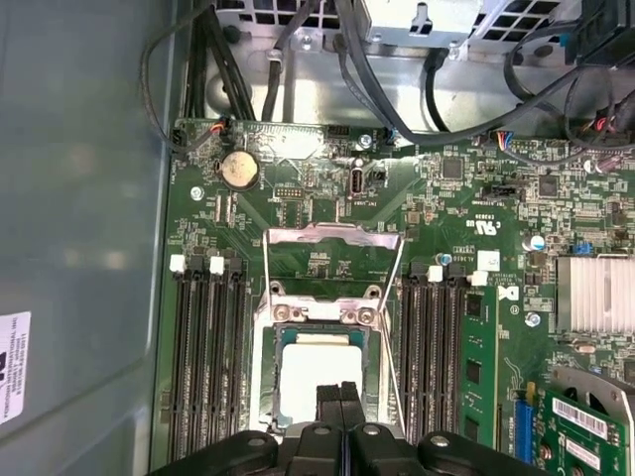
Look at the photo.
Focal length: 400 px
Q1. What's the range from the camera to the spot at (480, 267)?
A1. It's about 8.9 inches away.

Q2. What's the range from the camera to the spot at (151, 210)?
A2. It's about 8.1 inches away.

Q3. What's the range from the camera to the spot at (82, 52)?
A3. It's about 5.3 inches away.

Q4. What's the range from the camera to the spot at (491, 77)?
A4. It's about 9.8 inches away.

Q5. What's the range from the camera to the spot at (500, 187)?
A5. It's about 8.7 inches away.

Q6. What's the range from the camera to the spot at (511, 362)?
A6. It's about 8.8 inches away.

